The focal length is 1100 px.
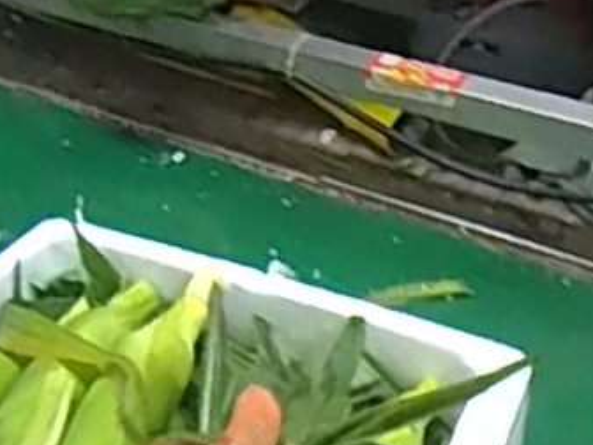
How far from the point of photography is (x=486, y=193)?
155.9cm

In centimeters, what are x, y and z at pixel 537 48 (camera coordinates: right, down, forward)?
(34.9, -25.3, 159.2)

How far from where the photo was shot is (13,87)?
1770 millimetres

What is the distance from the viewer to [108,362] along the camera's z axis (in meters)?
0.822

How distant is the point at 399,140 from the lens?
157.0cm

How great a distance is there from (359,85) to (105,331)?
70.3cm

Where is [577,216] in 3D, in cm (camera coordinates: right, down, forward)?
(37.8, -0.9, 148.8)

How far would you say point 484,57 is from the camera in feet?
5.240

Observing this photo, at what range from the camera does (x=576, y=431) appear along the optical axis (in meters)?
1.206

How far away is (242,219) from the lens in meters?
1.539

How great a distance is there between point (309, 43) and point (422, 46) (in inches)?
8.07

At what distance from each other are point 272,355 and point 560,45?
0.876 m

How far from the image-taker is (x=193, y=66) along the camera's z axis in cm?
165.1

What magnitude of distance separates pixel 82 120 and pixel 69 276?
2.510 feet

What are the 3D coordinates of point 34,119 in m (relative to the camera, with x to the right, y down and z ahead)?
(-0.403, -0.159, 1.671)

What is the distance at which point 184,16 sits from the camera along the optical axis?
61.11 inches
